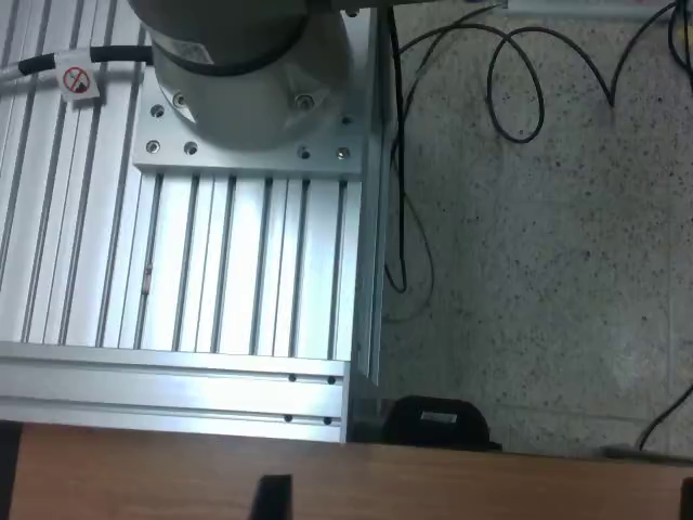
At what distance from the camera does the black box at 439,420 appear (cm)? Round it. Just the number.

88

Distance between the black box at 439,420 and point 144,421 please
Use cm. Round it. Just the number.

47

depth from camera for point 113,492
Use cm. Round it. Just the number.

55

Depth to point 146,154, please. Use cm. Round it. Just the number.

54

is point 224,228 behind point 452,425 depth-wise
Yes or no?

no

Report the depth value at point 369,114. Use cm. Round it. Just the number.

54

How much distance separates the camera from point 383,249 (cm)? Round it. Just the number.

120

